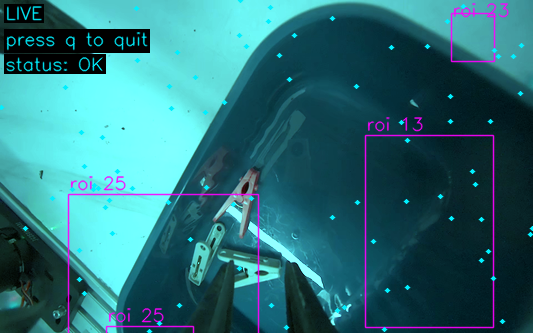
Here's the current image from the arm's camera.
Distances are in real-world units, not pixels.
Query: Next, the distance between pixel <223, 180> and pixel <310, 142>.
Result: ~7.5 centimeters
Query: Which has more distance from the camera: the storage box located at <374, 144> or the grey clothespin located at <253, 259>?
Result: the grey clothespin
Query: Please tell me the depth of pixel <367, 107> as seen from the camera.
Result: ~13.6 centimeters
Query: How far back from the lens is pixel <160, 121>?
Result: ~17.5 centimeters
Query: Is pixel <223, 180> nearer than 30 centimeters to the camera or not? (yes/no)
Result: yes
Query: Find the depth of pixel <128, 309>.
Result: ~13.1 centimeters
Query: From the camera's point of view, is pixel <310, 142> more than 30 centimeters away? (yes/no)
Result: no
